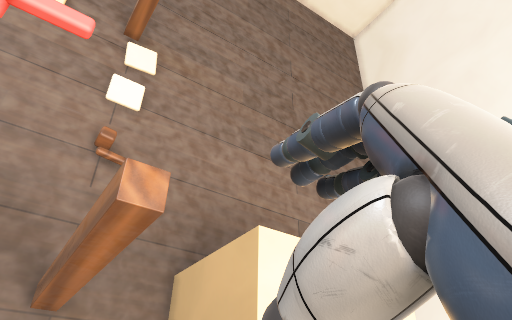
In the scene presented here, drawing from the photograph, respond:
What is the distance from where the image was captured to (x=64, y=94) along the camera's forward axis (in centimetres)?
121.3

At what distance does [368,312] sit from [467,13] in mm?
2279

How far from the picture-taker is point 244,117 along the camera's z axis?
1.656 m

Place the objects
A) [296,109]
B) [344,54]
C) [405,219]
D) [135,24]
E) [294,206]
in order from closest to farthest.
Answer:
[405,219] < [135,24] < [294,206] < [296,109] < [344,54]

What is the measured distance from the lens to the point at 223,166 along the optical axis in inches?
57.30

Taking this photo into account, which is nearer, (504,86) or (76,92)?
(76,92)

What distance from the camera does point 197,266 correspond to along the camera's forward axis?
1025 mm

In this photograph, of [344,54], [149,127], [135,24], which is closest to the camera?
[149,127]

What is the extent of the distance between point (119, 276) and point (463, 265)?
43.85 inches

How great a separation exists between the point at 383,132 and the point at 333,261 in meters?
0.039

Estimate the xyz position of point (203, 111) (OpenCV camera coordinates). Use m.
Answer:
(-0.212, -0.196, 1.531)

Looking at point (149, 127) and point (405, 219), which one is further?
point (149, 127)

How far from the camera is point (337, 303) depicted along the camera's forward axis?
0.083m

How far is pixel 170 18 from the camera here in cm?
168.2

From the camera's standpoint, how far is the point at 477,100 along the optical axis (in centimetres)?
172.6

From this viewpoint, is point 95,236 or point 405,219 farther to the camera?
point 95,236

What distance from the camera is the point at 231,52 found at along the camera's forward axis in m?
1.821

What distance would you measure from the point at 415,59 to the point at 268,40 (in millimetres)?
841

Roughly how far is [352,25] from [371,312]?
9.225ft

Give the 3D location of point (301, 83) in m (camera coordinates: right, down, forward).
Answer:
(0.246, -0.414, 2.050)

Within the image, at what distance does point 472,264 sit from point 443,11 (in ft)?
7.890

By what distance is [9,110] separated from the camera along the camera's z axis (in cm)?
109.0

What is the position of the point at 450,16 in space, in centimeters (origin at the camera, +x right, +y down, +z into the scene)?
(104.3, -76.9, 202.9)
